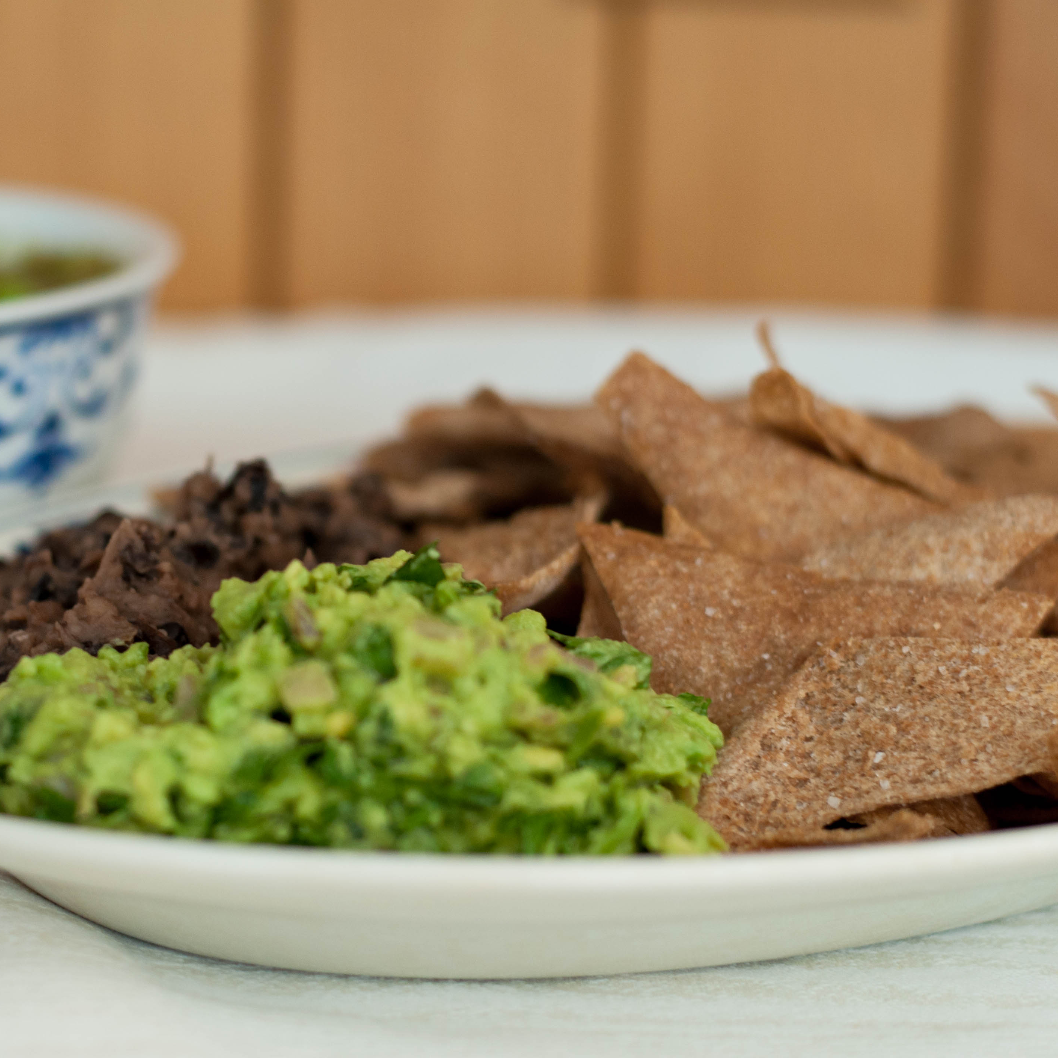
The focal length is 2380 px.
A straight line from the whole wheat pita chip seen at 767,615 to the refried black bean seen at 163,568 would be 9.7 cm long.
